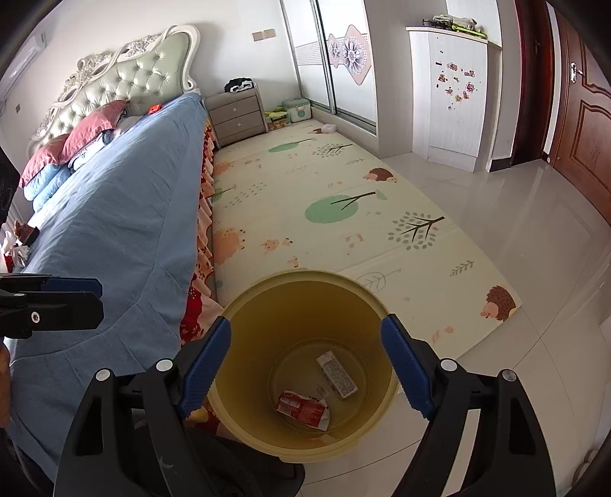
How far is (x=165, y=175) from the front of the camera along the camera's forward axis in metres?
0.52

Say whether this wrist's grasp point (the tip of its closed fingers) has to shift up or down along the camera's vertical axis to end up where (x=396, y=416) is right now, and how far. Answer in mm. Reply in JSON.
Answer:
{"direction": "down", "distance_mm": 335}

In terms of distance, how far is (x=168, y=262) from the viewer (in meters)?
0.40

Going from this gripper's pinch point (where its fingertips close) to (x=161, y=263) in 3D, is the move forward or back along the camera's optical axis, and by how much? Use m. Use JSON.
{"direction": "forward", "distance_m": 0.244}

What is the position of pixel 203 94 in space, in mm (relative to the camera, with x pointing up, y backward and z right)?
(1416, -1544, -880)

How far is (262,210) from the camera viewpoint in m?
0.97

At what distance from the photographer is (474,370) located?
1.428ft

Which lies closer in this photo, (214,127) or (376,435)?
(376,435)

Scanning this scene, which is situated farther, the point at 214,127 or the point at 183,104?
the point at 214,127

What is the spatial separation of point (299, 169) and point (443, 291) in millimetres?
891

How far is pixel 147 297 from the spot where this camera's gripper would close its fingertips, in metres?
0.30

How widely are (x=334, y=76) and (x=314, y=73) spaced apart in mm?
316

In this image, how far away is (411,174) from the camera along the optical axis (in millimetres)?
1007

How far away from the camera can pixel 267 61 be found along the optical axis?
4.967 ft

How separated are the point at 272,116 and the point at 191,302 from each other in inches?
69.78

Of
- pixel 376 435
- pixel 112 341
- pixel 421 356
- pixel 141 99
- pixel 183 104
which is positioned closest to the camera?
pixel 421 356

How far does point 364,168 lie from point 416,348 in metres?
1.13

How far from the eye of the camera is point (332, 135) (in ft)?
4.64

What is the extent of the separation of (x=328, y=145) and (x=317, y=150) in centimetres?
9.3

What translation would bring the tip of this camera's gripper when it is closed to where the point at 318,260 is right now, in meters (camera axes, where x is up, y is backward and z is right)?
(0.027, -0.620, 0.043)

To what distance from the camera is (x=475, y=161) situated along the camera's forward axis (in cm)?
90.7

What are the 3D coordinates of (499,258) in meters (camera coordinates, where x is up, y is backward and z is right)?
(-0.003, -0.623, 0.695)

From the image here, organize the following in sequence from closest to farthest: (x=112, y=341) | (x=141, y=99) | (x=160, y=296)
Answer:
(x=112, y=341)
(x=160, y=296)
(x=141, y=99)

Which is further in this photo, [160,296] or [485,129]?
[485,129]

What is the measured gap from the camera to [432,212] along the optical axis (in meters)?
0.81

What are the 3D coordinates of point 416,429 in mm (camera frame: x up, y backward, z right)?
(-402, -391, 261)

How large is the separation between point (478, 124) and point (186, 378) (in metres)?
1.30
